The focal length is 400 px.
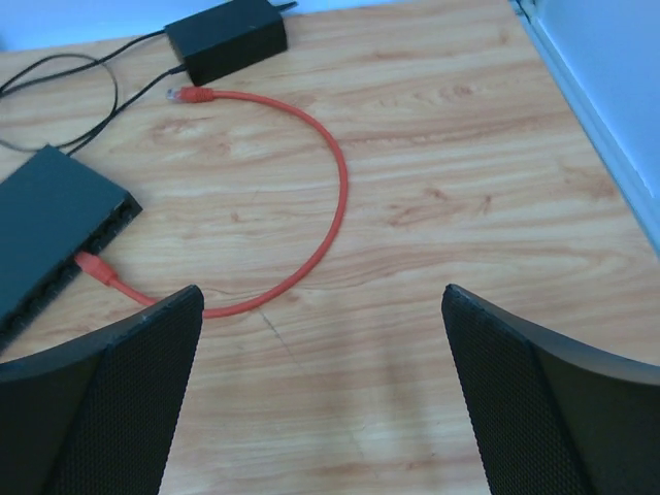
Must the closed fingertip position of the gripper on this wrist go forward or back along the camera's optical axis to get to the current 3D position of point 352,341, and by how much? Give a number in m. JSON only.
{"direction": "forward", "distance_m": 0.115}

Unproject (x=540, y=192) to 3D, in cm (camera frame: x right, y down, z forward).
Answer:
(16.9, -4.2, 31.2)

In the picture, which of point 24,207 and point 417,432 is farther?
point 24,207

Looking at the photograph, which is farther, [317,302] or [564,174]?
[564,174]

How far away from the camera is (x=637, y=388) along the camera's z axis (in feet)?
0.197

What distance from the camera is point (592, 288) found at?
27.2cm

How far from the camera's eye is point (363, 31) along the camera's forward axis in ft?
1.376

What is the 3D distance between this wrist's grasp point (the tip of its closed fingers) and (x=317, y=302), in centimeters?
13.1

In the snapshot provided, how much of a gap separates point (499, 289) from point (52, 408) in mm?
266

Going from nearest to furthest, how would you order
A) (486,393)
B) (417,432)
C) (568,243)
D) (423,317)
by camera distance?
(486,393)
(417,432)
(423,317)
(568,243)

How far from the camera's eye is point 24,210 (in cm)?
30.0

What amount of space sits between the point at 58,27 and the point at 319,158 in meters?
0.350

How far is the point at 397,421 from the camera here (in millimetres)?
239

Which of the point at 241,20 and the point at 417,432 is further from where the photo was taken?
the point at 241,20

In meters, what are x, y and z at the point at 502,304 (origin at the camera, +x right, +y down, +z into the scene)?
(0.120, 0.040, 0.270)

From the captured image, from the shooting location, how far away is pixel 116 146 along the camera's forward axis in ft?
1.181

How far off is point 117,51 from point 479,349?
1.515 ft

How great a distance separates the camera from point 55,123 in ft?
1.244

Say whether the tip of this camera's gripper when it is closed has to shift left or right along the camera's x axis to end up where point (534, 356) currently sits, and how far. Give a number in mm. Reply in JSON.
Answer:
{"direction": "right", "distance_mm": 47}

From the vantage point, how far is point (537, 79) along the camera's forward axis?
0.371m

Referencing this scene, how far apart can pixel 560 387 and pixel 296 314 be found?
209mm

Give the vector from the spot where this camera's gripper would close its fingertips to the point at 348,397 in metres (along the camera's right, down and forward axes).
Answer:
(0.015, 0.074, 0.098)

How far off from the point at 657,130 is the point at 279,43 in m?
0.346

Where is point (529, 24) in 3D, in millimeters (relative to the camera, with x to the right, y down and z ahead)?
(227, -246, 439)

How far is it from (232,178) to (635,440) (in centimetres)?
31.5

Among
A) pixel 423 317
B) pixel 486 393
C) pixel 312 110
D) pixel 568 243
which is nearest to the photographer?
pixel 486 393

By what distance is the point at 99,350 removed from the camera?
8.9 centimetres
